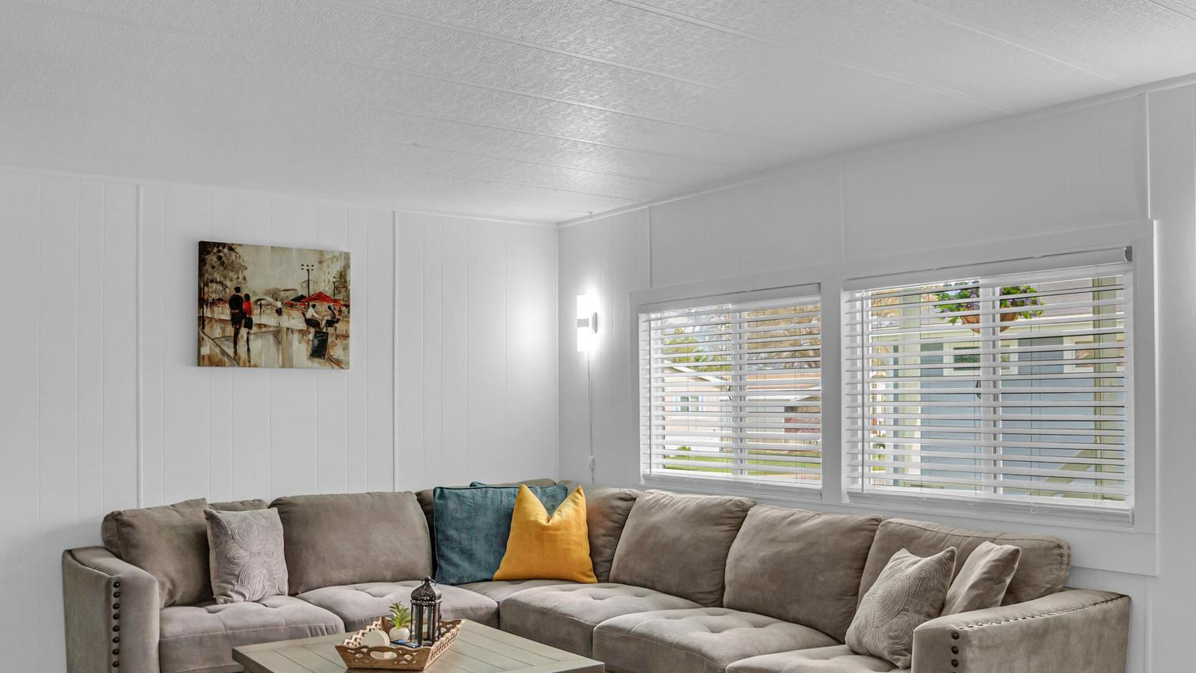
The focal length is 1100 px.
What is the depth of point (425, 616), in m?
3.523
